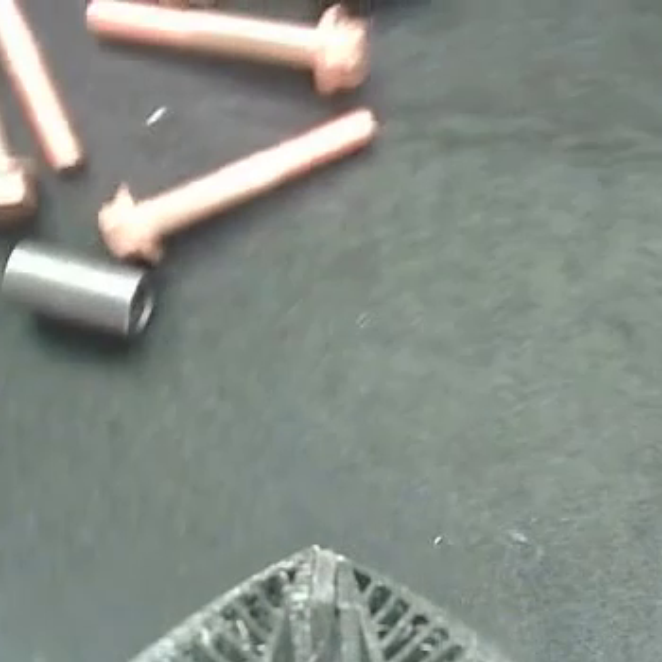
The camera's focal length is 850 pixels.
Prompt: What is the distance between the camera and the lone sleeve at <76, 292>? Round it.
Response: ~9 in.

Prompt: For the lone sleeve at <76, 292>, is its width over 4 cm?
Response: No.

